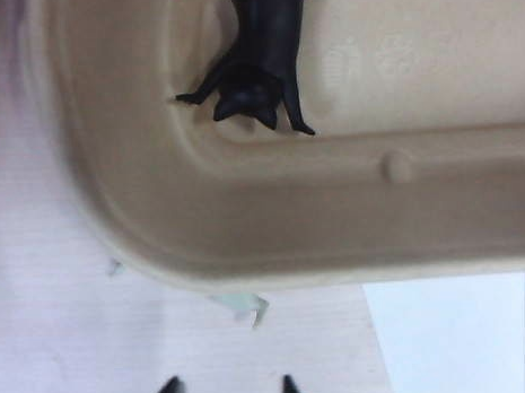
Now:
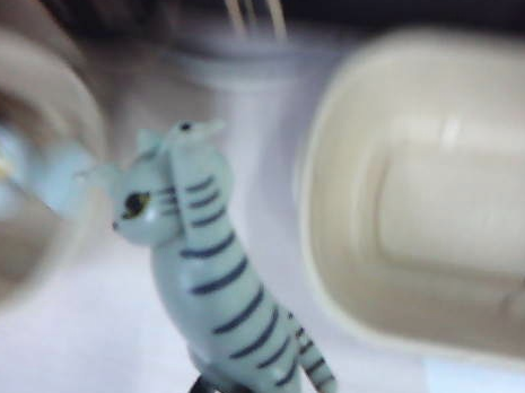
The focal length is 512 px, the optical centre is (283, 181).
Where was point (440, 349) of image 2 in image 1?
[378, 269]
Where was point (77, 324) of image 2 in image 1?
out of view
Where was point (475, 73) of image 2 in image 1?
out of view
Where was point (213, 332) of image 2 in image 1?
moved
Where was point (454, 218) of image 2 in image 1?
[380, 70]
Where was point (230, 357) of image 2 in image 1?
moved
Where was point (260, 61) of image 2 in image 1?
out of view
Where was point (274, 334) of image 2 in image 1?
moved
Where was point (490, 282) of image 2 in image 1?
[431, 147]
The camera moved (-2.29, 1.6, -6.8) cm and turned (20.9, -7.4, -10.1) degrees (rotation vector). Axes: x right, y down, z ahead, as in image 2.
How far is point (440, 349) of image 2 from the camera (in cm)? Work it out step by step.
Match in image 1: (378, 269)
Lens distortion: small
With the camera's turn undone = (378, 269) rotated by (-20.9, 7.4, 10.1) degrees = (430, 517)
Disparity in y = 517 - 349 = 168 px
Pixels from centre = 517 - 181 = 336 px
Depth = (focal length × move down - pixels from centre × move ahead) / disparity = (512 × 1.6 - 336 × (-6.8)) / 168 = (819.2 - (-2284.8)) / 168 = 3104 / 168 = 18.5 cm
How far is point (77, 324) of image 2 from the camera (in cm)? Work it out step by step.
Match in image 1: out of view, so can't triangulate
Depth ≈ 24.7 cm
